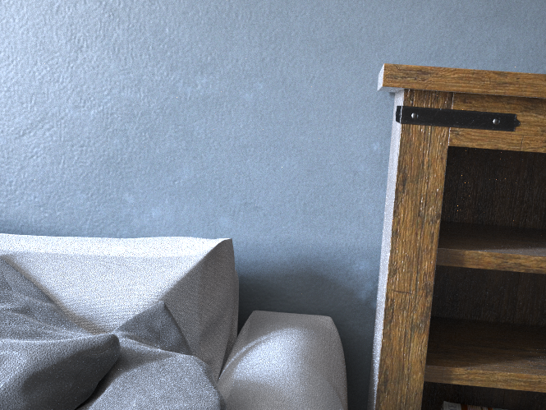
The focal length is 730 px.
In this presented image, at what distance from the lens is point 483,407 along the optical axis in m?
1.60

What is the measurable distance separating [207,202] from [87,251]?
1.13 ft

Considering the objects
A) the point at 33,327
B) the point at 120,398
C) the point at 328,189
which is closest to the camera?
the point at 120,398

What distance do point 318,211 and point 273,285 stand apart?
22 centimetres

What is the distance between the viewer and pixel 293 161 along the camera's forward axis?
5.75 ft

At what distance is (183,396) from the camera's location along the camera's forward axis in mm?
1077

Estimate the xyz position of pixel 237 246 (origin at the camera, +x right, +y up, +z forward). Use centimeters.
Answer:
(-9, -10, 180)

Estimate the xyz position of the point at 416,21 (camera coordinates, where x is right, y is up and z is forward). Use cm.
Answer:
(33, 42, 167)

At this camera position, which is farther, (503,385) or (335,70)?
(335,70)

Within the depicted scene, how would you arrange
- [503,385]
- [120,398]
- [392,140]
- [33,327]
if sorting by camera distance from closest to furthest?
[120,398] → [33,327] → [503,385] → [392,140]

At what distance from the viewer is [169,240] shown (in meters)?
1.59

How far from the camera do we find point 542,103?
4.13 feet

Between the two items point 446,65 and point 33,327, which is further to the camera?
point 446,65

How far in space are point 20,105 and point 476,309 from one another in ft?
3.96

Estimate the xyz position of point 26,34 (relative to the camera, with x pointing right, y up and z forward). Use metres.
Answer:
(-0.59, 0.41, 1.79)

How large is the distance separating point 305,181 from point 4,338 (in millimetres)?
798

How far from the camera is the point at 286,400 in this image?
1.22 metres

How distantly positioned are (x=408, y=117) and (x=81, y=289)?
73 cm

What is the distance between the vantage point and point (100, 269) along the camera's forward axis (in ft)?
4.94

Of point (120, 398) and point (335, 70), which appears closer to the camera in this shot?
point (120, 398)

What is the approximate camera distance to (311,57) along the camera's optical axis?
5.62ft

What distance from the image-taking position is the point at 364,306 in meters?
1.78

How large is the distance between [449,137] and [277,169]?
0.56 m
